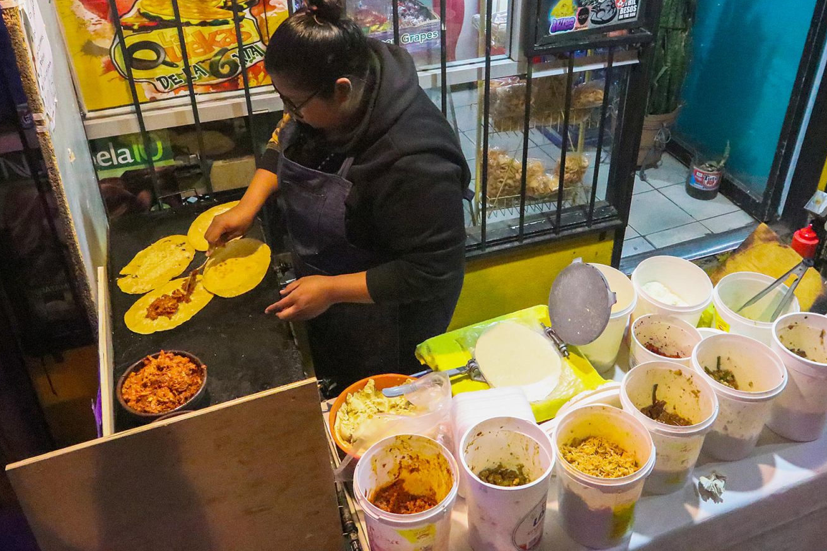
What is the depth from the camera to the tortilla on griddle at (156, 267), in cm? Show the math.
Edges: (118, 287), (190, 244)
Physical span across the view ~ 19.8 cm
Span in pixels = sqrt((190 - 118)**2 + (287 - 244)**2) = 84 px
Focal length ~ 680 px
Distance from the camera = focal length * physical span / span in pixels = 680 * 19.8 / 84 = 160.3 cm
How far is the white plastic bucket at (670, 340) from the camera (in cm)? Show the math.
Edges: (629, 338), (702, 338)
Physical span across the view ~ 16.8 cm
Span in pixels = 702 - 629 = 73 px
Distance from the camera = focal length * physical span / span in pixels = 680 * 16.8 / 73 = 156.5 cm
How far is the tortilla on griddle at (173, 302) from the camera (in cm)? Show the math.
Edges: (127, 328), (205, 288)
Physical span across the view ~ 18.9 cm
Span in pixels = sqrt((205 - 127)**2 + (328 - 288)**2) = 88 px
Distance from the camera = focal length * physical span / span in pixels = 680 * 18.9 / 88 = 146.0 cm
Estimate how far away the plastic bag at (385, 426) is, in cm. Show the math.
Edges: (355, 433), (452, 433)
Physical span across the view ~ 19.0 cm
Span in pixels = 452 - 355 = 97 px
Distance from the camera = focal length * physical span / span in pixels = 680 * 19.0 / 97 = 133.2 cm
